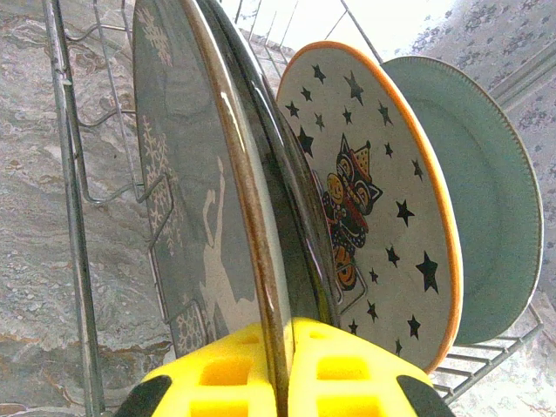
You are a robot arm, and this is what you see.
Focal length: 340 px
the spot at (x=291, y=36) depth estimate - 525 mm
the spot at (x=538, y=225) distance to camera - 171 mm
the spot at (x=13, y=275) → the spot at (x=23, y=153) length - 97 mm
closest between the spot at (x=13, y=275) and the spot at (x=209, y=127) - The spot at (x=209, y=127)
